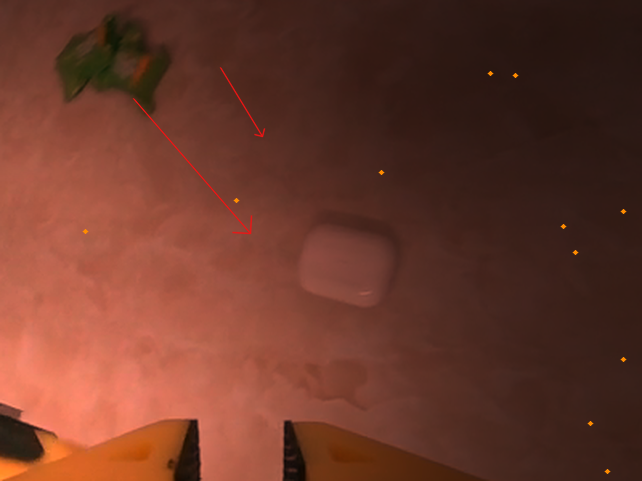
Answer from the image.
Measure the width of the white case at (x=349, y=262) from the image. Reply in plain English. Around 5.6 cm, I'd say.
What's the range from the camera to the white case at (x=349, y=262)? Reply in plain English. I'd estimate 37.6 cm.
